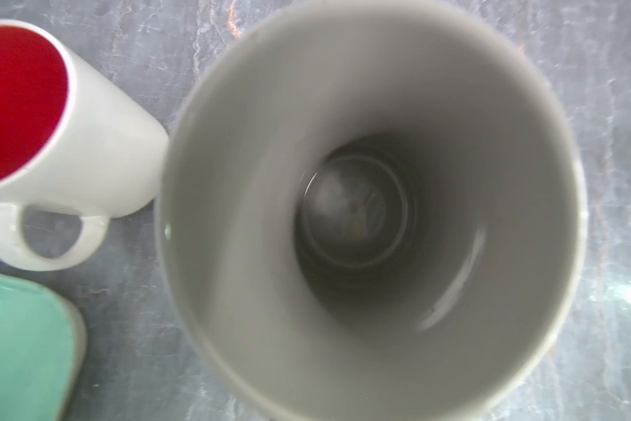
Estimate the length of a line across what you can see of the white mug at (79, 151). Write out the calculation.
Real span ≈ 11.0 cm
Opposite edges: (79, 57), (79, 263)
Apparent span = 263 − 57 = 206 px
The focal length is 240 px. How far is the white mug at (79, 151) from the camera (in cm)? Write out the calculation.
Depth = focal length × real span / apparent span = 240 × 11.0 / 206 = 12.8 cm
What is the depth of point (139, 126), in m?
0.159
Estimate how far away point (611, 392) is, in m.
0.178
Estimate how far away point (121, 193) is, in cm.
15.7
